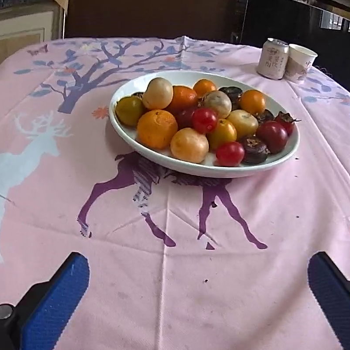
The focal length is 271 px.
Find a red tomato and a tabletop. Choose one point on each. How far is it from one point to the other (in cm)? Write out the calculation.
Red tomato: at (229, 153), depth ≈ 29.4 cm
Tabletop: at (158, 330), depth ≈ 17.2 cm
Gap across the image ≈ 15.2 cm
Depth gap = 29.4 − 17.2 = 12.2 cm
Straight-line distance = √(gap across the image² + depth gap²) = √(15.2² + 12.2²) = 19.5 cm
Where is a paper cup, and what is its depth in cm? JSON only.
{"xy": [301, 68], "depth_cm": 57.1}
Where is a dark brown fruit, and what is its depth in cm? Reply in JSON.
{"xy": [255, 149], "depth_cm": 31.0}
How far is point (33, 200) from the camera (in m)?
0.235
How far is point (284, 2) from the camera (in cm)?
106.4
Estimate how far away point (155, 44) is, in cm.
63.4
